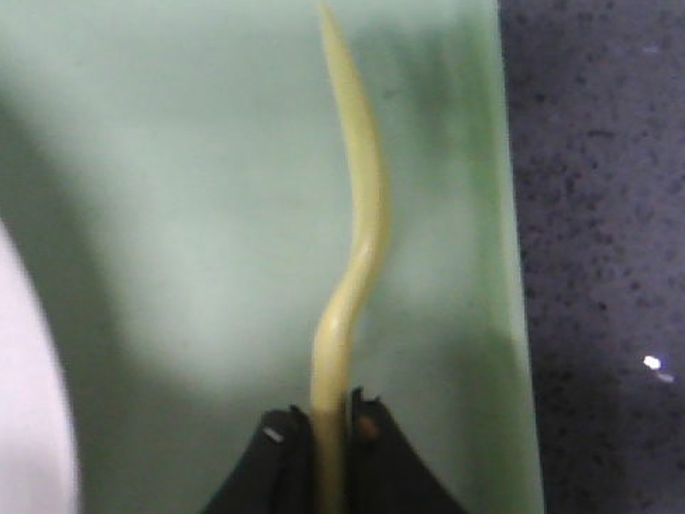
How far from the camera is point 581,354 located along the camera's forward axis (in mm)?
156

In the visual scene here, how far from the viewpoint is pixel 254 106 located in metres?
0.150

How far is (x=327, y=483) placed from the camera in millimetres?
106

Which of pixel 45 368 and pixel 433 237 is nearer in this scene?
pixel 45 368

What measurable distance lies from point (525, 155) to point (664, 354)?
54mm

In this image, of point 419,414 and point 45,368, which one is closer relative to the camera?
point 45,368

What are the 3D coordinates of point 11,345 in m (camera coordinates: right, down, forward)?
(-0.058, 0.016, 0.120)

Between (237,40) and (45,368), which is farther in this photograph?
(237,40)

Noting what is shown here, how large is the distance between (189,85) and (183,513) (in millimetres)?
89

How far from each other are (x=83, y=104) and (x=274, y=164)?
4.2 centimetres

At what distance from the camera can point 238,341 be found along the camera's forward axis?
14.4 cm

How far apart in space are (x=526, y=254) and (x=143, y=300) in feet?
0.277

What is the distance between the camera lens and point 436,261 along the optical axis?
0.151 metres

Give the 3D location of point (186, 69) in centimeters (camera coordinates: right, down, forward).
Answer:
(-3.3, -4.0, 14.9)

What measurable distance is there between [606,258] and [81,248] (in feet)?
0.376

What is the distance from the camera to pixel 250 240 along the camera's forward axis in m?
0.147

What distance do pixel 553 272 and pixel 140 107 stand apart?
0.318ft

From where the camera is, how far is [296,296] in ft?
0.481

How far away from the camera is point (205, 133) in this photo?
14.8 centimetres

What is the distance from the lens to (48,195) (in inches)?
5.61

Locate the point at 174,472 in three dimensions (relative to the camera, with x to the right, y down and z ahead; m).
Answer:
(-0.034, 0.044, 0.140)
